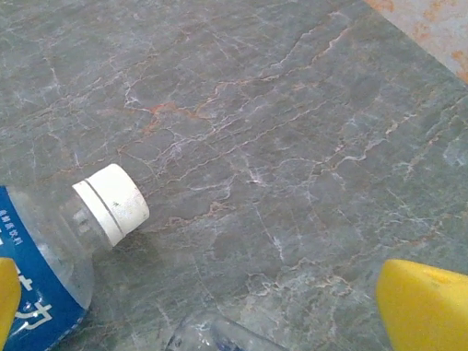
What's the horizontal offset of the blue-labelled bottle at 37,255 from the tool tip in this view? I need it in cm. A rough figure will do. left: 5 centimeters
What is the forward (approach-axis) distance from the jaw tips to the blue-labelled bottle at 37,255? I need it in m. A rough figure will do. about 0.02 meters
